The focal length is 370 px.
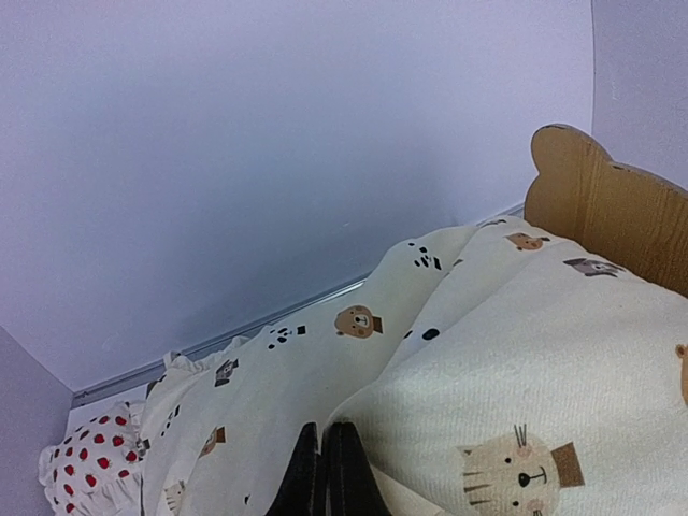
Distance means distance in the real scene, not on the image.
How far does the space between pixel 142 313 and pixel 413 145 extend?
1.593ft

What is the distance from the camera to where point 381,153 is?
0.492 meters

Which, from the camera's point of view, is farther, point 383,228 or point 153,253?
point 383,228

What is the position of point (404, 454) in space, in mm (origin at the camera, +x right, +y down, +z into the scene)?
(21, 59, 94)

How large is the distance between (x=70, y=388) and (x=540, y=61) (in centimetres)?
103.9

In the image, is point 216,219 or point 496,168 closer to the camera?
point 216,219

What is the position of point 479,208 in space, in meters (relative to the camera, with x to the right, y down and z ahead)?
(0.255, -0.077, 0.601)

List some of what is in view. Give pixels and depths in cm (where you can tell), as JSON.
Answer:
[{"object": "headboard", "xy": [602, 205]}, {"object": "strawberry pillow", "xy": [81, 457], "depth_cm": 35.7}]

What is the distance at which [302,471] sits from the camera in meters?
0.069

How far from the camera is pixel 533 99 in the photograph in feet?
1.661

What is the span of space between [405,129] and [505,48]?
0.207 metres

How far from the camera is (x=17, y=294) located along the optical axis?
0.432 m

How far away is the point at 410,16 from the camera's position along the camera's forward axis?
391 millimetres

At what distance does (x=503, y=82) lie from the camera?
0.476 metres

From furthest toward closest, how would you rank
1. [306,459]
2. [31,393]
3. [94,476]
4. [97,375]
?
[97,375], [31,393], [94,476], [306,459]

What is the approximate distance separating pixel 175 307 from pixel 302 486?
53.2 centimetres

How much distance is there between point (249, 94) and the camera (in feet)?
1.307

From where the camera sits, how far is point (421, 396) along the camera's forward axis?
0.337 feet
